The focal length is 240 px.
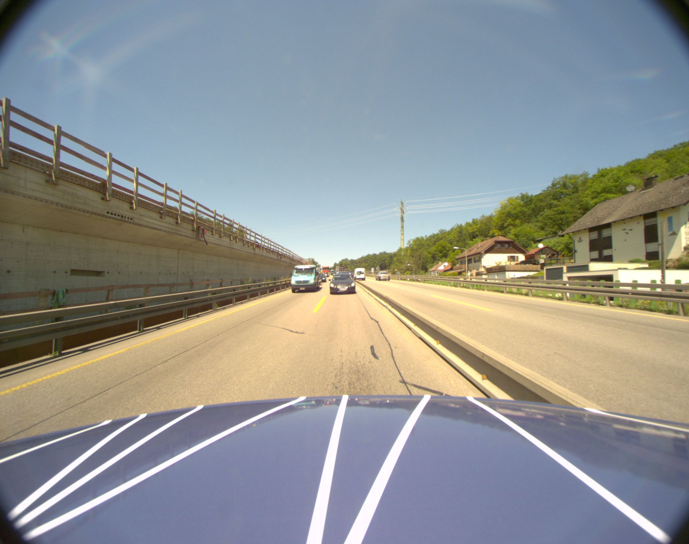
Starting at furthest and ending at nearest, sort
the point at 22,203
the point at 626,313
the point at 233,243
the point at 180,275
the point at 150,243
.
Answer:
1. the point at 233,243
2. the point at 180,275
3. the point at 150,243
4. the point at 626,313
5. the point at 22,203

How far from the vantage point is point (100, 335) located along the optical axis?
549 centimetres

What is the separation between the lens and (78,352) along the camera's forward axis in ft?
19.4

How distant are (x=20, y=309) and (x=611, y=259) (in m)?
51.0

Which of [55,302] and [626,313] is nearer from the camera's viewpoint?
[55,302]

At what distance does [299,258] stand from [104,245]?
1734 inches

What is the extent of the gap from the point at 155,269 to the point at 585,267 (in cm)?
3905

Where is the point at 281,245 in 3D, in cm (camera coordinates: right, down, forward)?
(-937, -419, 3518)

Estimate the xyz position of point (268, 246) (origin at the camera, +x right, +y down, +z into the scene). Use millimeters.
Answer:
(-9087, -3329, 28587)

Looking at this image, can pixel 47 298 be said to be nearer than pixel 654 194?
Yes

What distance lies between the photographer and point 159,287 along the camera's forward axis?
10.5 meters

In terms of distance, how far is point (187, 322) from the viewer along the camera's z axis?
29.2 ft

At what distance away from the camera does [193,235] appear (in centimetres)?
1390

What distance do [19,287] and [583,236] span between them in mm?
53417

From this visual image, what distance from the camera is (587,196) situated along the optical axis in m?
66.0

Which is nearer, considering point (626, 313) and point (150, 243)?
point (626, 313)

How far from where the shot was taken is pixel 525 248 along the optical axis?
50769mm

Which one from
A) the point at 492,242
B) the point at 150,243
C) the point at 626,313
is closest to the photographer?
the point at 626,313

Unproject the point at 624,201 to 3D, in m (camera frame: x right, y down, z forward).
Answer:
(38.34, -10.06, 33.30)

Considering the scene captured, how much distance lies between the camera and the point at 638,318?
743cm

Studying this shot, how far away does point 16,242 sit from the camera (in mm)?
7079

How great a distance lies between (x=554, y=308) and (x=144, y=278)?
18125 millimetres

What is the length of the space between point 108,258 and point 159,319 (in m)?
5.27
